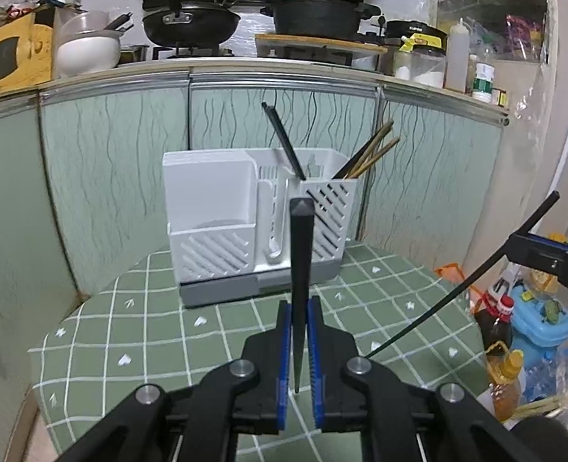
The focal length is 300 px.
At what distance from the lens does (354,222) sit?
79.7 cm

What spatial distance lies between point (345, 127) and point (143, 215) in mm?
564

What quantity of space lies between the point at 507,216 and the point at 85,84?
47.61 inches

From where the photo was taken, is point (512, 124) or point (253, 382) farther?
point (512, 124)

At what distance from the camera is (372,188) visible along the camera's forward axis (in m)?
0.746

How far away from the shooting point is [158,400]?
6.3cm

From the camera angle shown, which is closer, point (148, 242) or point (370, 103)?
point (370, 103)

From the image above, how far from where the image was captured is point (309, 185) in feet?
1.161

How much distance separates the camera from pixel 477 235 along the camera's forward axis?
2.800 feet

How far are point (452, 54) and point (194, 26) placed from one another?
755 millimetres

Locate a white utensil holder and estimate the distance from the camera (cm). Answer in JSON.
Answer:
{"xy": [218, 217], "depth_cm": 34.9}

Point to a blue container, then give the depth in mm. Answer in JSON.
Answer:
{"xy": [540, 319], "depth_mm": 609}

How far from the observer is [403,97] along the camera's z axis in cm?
64.0

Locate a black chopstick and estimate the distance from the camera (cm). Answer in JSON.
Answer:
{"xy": [299, 256], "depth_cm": 9.0}

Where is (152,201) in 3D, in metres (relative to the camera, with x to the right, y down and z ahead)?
(-0.339, -0.077, 0.724)

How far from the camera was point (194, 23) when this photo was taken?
26.85 inches

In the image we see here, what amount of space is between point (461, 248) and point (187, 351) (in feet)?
2.985

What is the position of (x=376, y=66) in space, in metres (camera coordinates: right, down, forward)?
(0.368, -0.669, 1.047)

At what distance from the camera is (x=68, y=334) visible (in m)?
0.288

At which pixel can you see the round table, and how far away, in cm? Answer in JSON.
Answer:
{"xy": [150, 344], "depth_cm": 30.9}
